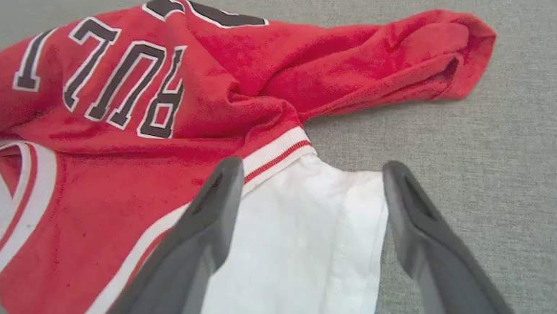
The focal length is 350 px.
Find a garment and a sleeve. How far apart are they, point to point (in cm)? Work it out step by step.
Garment: pixel (94, 121), depth ≈ 21.8 cm
Sleeve: pixel (339, 70), depth ≈ 20.7 cm
Gap across the image ≈ 15.3 cm
Depth gap = 21.8 − 20.7 = 1.1 cm
Straight-line distance = √(gap across the image² + depth gap²) = √(15.3² + 1.1²) = 15.3 cm
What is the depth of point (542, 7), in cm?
24.8
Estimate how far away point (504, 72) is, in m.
0.213
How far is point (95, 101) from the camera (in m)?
0.216
